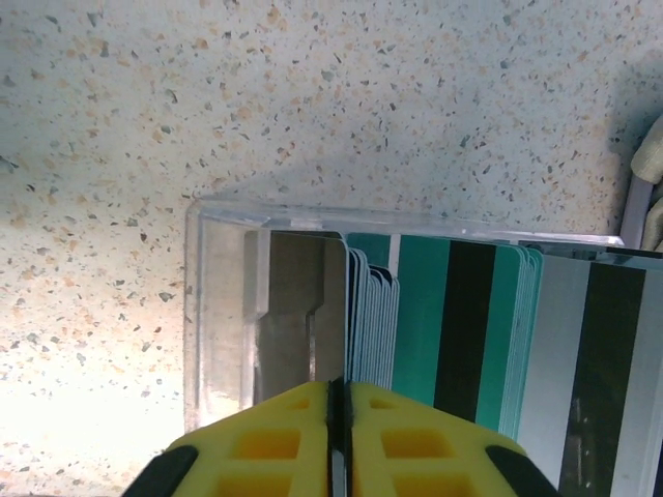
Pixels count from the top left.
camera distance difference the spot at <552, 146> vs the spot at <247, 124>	44 mm.
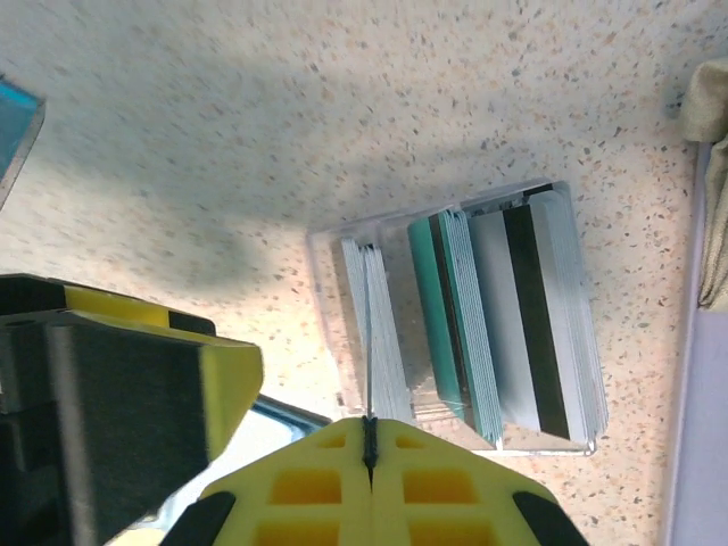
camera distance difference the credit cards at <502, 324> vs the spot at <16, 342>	66 mm.
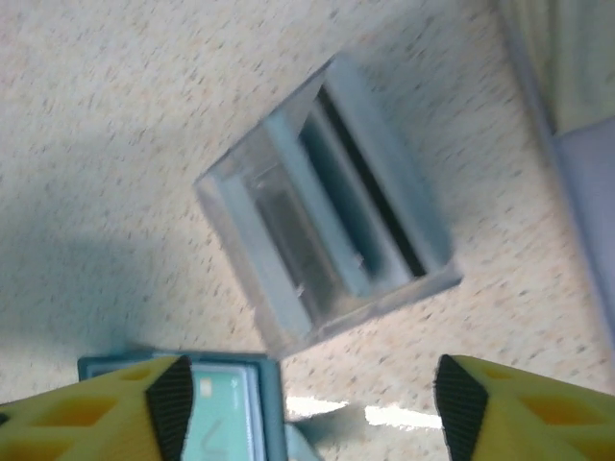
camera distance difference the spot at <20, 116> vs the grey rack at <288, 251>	159 mm.
